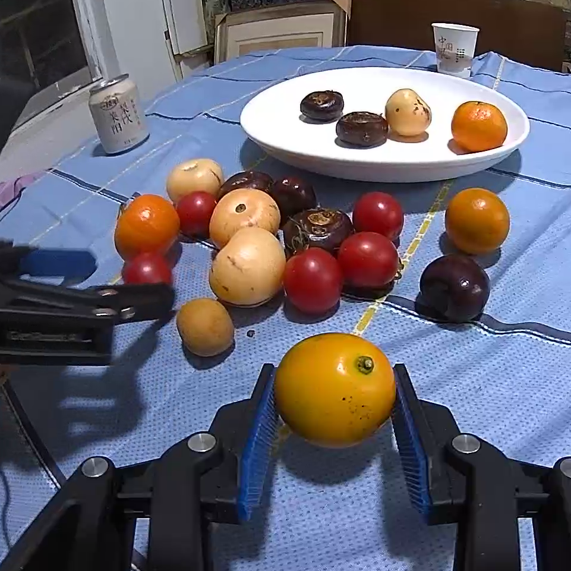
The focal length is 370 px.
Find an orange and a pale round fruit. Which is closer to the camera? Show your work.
Orange: at (476, 216), depth ≈ 18.3 cm
Pale round fruit: at (206, 328), depth ≈ 15.0 cm
Comparison: 15.0 < 18.3
Closer to the camera: pale round fruit
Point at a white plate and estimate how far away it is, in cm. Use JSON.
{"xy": [272, 119], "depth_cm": 31.8}
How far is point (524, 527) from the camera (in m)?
0.091
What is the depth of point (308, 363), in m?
0.099
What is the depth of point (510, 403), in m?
0.135
